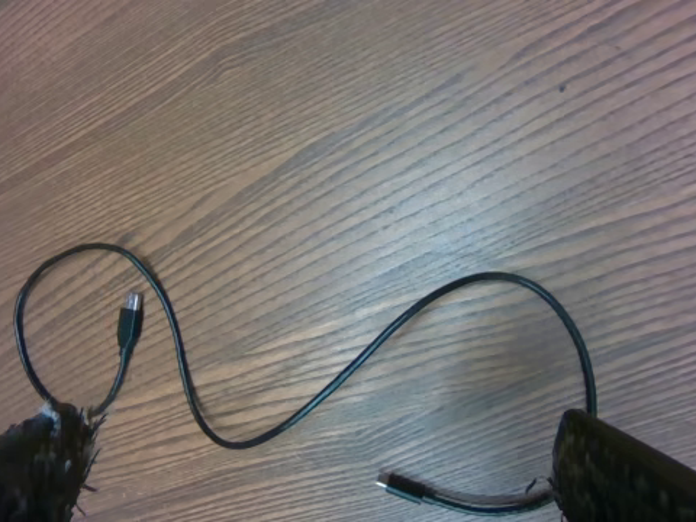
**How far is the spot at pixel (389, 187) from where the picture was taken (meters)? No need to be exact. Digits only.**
0.32

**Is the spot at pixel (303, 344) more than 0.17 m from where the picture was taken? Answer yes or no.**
yes

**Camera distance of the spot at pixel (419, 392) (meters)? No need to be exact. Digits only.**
0.30

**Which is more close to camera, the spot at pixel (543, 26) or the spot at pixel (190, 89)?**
spot at pixel (543, 26)

